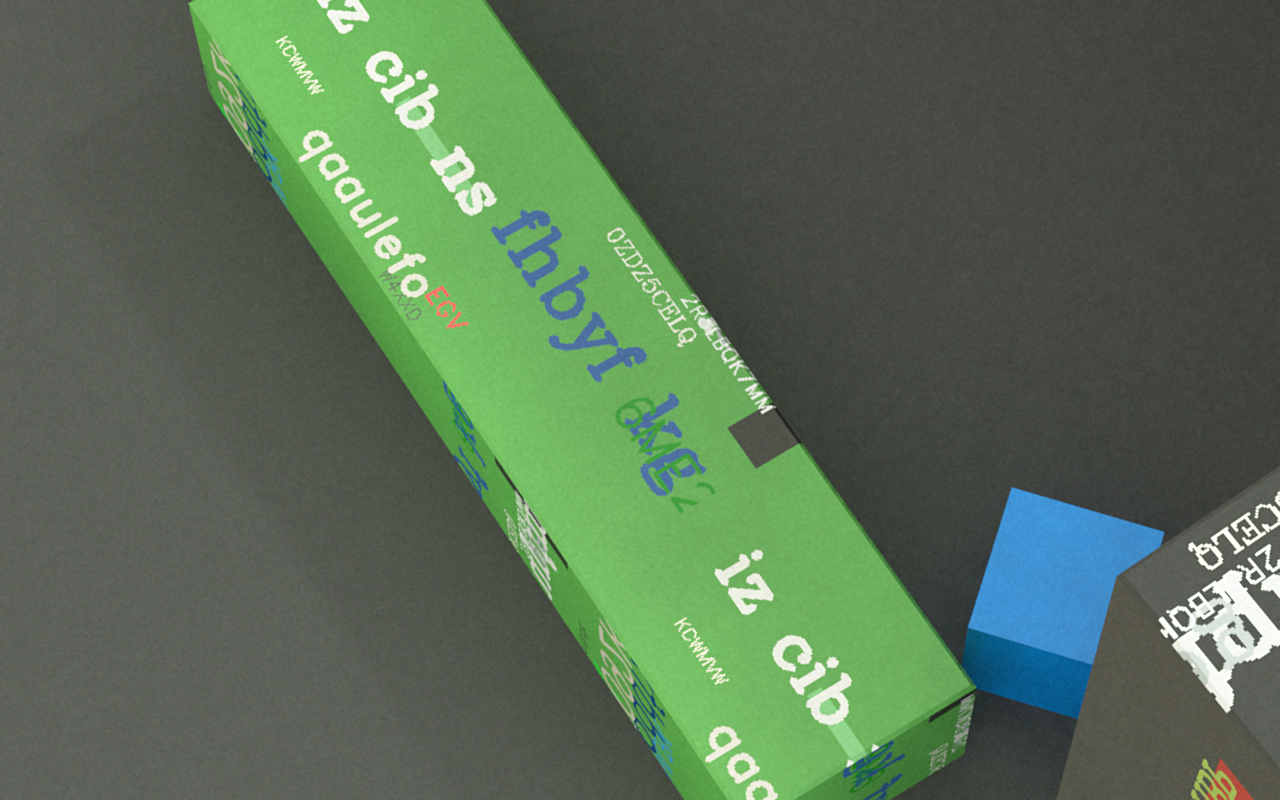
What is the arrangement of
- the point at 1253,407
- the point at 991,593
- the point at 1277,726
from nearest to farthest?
the point at 1277,726 → the point at 991,593 → the point at 1253,407

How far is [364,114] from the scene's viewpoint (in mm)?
736

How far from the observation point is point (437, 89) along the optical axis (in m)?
0.738

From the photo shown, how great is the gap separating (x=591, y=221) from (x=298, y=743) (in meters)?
0.112

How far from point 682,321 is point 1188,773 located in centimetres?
16.7

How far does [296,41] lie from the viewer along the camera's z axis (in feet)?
2.437

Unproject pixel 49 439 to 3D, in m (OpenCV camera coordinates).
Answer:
(-0.114, 0.008, 0.750)

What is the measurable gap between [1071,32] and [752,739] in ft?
0.594

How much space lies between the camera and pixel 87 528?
742 millimetres

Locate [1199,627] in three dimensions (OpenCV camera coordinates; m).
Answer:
(0.081, 0.033, 0.559)

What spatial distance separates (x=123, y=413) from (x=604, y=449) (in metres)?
0.104

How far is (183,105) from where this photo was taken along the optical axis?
30.71 inches

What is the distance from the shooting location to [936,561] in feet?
2.418

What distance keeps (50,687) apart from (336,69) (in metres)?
0.129

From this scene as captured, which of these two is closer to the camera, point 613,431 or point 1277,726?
point 1277,726

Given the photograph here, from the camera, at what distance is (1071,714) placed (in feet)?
2.371

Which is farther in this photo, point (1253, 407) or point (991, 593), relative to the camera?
point (1253, 407)

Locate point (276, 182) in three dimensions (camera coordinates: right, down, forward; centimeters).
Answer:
(-7.2, -4.3, 76.4)

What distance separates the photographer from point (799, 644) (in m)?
0.691

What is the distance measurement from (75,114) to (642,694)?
178 millimetres

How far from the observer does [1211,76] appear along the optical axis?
78.0cm

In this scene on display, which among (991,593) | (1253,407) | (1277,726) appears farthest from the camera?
(1253,407)
